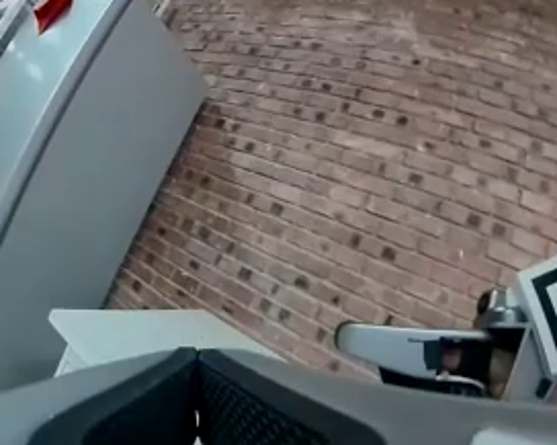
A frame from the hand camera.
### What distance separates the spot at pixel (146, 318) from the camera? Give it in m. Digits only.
0.686

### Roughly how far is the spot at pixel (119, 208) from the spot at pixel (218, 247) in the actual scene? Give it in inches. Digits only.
14.4

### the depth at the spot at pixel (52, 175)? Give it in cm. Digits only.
64.5

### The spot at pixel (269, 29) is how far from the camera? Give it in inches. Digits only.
48.6

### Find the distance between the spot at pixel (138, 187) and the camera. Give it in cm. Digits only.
98.3

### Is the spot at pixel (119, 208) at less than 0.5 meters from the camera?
No

